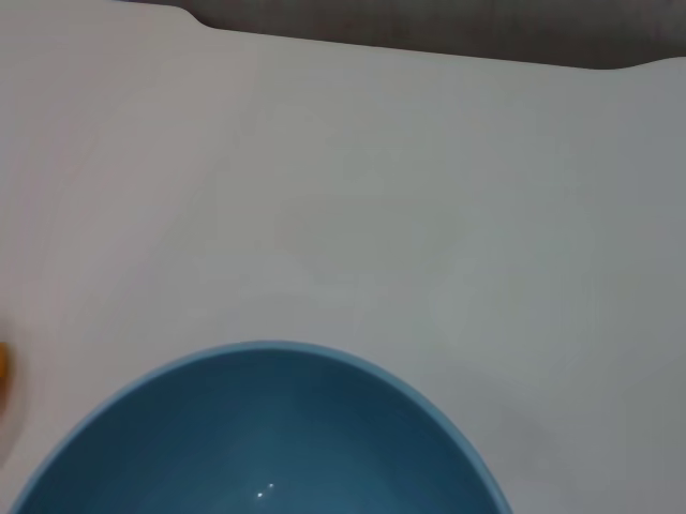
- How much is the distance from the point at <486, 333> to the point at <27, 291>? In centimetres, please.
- 25.9 cm
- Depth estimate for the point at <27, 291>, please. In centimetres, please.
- 37.6 cm
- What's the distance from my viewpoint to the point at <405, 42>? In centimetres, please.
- 47.6 cm
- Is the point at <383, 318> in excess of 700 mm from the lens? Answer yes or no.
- no
